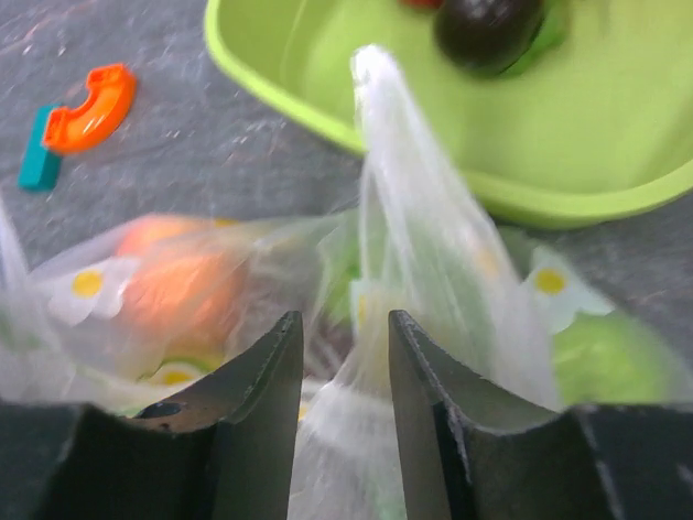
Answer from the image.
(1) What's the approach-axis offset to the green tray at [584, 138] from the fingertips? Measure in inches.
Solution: 5.4
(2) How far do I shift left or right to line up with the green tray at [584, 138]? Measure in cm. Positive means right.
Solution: 12.9
